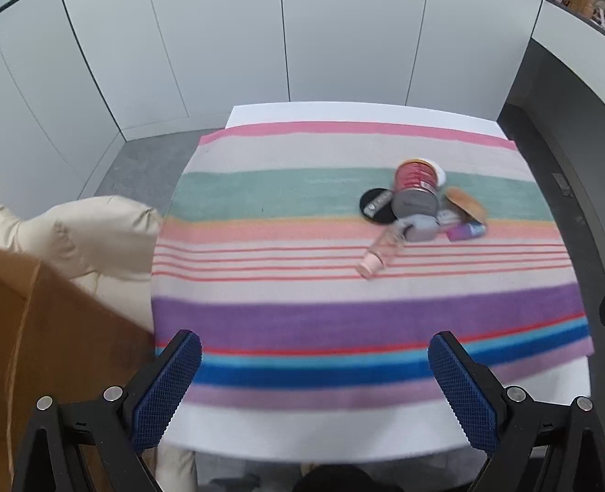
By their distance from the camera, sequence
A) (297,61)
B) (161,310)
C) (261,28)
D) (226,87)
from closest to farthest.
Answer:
(161,310), (261,28), (297,61), (226,87)

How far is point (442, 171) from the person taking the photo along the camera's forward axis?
36.0cm

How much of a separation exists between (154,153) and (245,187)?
1.033 meters

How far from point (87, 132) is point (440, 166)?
1.365 meters

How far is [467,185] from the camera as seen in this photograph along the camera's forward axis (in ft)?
1.205

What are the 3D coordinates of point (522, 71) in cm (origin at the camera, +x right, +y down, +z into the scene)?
(133.5, -110.2, 109.4)

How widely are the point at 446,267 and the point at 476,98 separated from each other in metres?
1.016

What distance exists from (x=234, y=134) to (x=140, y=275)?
26.7 cm

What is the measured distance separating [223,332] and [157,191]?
3.073 ft

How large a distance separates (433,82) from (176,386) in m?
1.183

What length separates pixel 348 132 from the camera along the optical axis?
16.94 inches

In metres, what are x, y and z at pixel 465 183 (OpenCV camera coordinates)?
(0.244, -0.096, 0.370)

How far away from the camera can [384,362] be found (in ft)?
0.843

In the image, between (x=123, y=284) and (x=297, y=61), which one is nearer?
(x=123, y=284)

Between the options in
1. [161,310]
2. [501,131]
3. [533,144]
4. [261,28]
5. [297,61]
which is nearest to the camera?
[161,310]

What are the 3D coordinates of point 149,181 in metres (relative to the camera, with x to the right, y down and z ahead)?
(-0.641, -0.271, 1.044)

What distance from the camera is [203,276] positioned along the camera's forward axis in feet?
1.026

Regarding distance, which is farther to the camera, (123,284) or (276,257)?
(123,284)

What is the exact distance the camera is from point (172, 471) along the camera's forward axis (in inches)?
9.64

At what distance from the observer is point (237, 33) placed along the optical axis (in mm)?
785

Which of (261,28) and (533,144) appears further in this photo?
(533,144)

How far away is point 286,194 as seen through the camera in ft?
1.204

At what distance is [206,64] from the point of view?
2.936 feet
